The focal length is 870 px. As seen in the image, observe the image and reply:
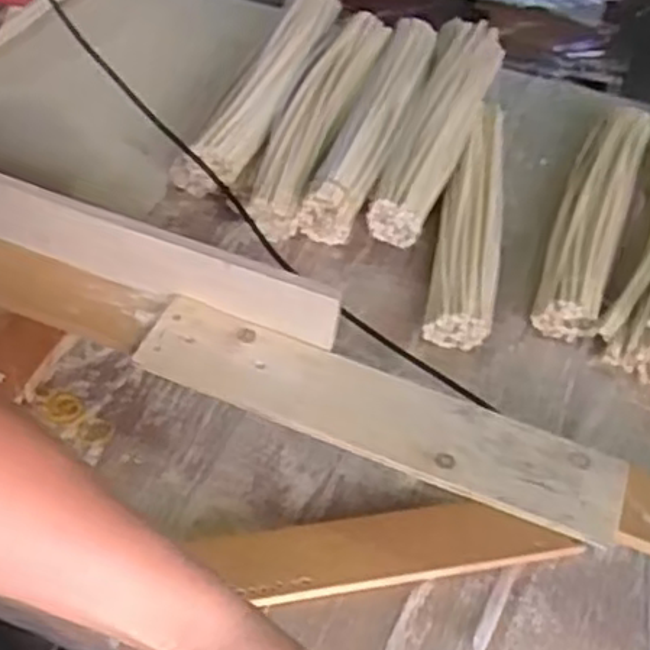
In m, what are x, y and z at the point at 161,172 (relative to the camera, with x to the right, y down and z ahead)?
(-0.199, -0.183, 1.060)

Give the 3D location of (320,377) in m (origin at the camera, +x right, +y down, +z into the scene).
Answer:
(-0.004, 0.040, 0.667)

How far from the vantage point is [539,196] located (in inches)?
43.25

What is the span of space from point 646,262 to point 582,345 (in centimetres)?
13.6

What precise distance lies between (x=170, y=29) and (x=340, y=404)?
922 millimetres

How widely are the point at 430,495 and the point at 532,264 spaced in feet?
1.145

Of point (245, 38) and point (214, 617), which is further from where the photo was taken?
point (245, 38)

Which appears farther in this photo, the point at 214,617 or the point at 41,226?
the point at 41,226

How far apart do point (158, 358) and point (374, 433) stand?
0.174 meters

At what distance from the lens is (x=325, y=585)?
2.243 feet

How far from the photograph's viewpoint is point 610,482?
624 mm

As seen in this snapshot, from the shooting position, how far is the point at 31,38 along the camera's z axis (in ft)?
3.554

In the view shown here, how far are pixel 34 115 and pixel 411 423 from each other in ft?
2.412

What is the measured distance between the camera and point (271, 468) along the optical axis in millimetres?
763

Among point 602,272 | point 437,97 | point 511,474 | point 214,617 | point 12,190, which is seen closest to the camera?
point 214,617

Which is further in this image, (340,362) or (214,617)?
(340,362)

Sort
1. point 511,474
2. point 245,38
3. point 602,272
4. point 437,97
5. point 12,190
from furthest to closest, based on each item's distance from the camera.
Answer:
point 245,38
point 437,97
point 602,272
point 12,190
point 511,474

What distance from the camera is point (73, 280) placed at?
0.716 meters

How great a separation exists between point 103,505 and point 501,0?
2.264 meters

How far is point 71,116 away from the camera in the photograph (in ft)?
3.614

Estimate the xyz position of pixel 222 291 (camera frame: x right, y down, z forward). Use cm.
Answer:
(-8.1, -2.6, 68.1)

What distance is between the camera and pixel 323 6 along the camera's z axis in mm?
1116

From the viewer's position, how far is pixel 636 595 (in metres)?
0.713
